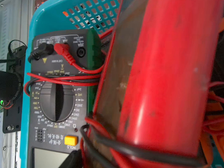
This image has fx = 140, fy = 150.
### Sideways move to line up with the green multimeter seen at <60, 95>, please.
left: 0.064 m

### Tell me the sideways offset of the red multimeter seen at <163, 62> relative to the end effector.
right: 0.015 m

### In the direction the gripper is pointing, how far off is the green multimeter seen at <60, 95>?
~0.056 m

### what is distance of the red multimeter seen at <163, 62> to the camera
~0.052 m

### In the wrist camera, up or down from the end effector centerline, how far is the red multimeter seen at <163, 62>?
up: 0.069 m

